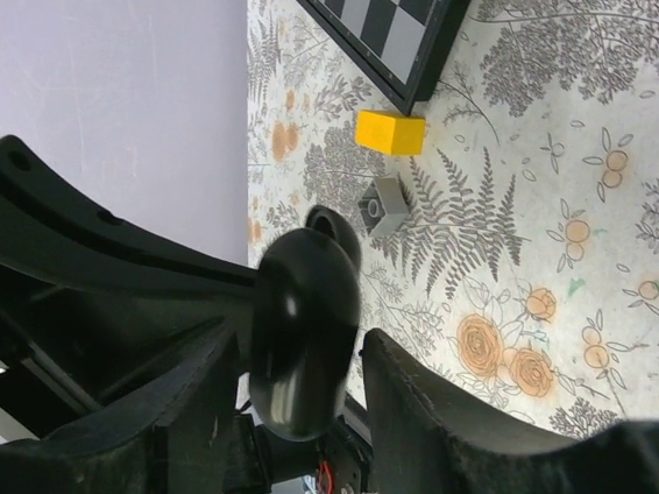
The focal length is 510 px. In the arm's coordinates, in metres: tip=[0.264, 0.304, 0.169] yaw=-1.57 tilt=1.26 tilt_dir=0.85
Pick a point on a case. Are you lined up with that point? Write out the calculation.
Case: pixel (305, 325)
Going straight down, the gripper lands at: (657, 290)
Gap right in the picture ≈ 0.023 m (measured parallel to the ground, though from here the point appears left of the landing spot)
Gap up in the picture ≈ 0.012 m (measured parallel to the ground, though from here the point appears below the landing spot)
Picture right, in the arm's axes = (cos(yaw), sin(yaw)) = (cos(-1.57), sin(-1.57)) = (0.001, -1.000)
Picture up, in the arm's axes = (-sin(yaw), cos(yaw)) = (1.000, 0.001)
Move = gap right · picture right + gap up · picture up = 0.023 · (0.001, -1.000) + 0.012 · (1.000, 0.001) = (0.012, -0.023) m
Target = tip + move = (0.264, 0.304) + (0.012, -0.023) = (0.276, 0.281) m
Length of the move = √(0.012² + (-0.023)²) = 0.026 m
Lined up (within 0.02 m)? 0.026 ≥ 0.02, so no
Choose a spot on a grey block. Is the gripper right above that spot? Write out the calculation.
Grey block: pixel (385, 205)
Going straight down, the gripper lands at: (657, 290)
Gap right in the picture ≈ -0.177 m
Gap up in the picture ≈ 0.028 m
Picture right, in the arm's axes = (cos(yaw), sin(yaw)) = (cos(-1.57), sin(-1.57)) = (0.001, -1.000)
Picture up, in the arm's axes = (-sin(yaw), cos(yaw)) = (1.000, 0.001)
Move = gap right · picture right + gap up · picture up = -0.177 · (0.001, -1.000) + 0.028 · (1.000, 0.001) = (0.028, 0.177) m
Target = tip + move = (0.264, 0.304) + (0.028, 0.177) = (0.292, 0.481) m
Length of the move = √(0.028² + 0.177²) = 0.179 m
Lined up (within 0.02 m)? 0.179 ≥ 0.02, so no
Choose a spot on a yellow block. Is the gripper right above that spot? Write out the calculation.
Yellow block: pixel (390, 132)
Going straight down, the gripper lands at: (657, 290)
Gap right in the picture ≈ -0.168 m
Gap up in the picture ≈ 0.077 m
Picture right, in the arm's axes = (cos(yaw), sin(yaw)) = (cos(-1.57), sin(-1.57)) = (0.001, -1.000)
Picture up, in the arm's axes = (-sin(yaw), cos(yaw)) = (1.000, 0.001)
Move = gap right · picture right + gap up · picture up = -0.168 · (0.001, -1.000) + 0.077 · (1.000, 0.001) = (0.077, 0.168) m
Target = tip + move = (0.264, 0.304) + (0.077, 0.168) = (0.341, 0.472) m
Length of the move = √(0.077² + 0.168²) = 0.185 m
Lined up (within 0.02 m)? 0.185 ≥ 0.02, so no
